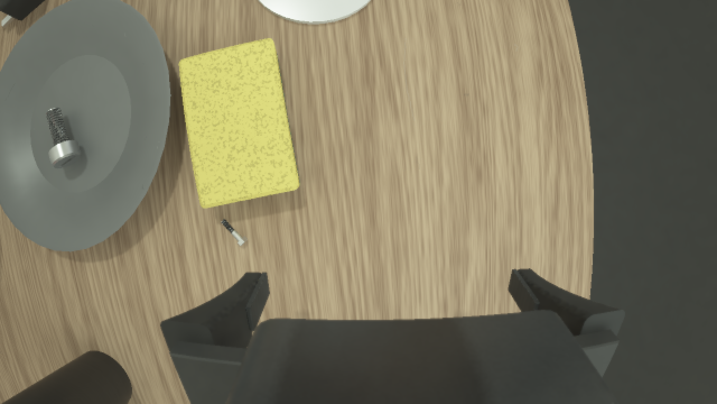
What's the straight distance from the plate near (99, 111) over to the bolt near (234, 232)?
Best guess: 12.7 centimeters.
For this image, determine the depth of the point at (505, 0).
I'd say 22.3 centimeters.
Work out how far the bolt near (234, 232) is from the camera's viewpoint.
The camera is 20.8 centimeters from the bolt near (234, 232).
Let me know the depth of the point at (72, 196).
That's 19.1 centimeters.
